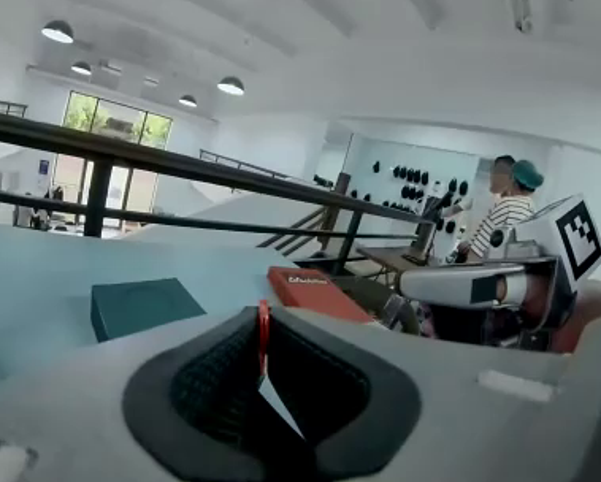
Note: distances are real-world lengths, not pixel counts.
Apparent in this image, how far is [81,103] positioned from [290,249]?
6938mm

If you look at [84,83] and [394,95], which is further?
[84,83]

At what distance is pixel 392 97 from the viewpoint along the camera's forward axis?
3053 mm

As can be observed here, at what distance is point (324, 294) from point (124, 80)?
22.996 feet

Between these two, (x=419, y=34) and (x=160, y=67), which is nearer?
(x=419, y=34)

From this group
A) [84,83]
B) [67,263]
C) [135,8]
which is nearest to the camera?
[67,263]

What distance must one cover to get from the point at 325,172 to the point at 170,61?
5.26 metres

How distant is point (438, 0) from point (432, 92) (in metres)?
1.23

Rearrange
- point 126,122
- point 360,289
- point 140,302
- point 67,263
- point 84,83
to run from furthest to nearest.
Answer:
point 126,122 > point 84,83 > point 360,289 > point 67,263 > point 140,302

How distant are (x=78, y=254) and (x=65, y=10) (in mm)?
6416

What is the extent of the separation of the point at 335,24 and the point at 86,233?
4405 mm

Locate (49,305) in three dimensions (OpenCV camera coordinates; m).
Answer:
(-0.405, 0.133, 0.274)

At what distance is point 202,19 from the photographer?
123.65 inches

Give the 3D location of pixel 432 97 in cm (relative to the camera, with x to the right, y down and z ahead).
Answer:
(181.0, -178.0, 267.1)

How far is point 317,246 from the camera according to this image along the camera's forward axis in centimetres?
386.2

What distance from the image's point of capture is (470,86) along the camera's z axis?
2.34 meters

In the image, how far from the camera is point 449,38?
2.38 metres

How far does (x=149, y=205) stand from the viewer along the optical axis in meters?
7.07

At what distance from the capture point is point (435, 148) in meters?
4.48

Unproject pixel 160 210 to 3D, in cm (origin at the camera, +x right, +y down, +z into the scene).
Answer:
(-456.0, -89.9, 697.4)

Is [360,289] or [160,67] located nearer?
[360,289]

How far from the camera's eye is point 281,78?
15.046ft

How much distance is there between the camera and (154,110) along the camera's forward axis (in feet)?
17.66
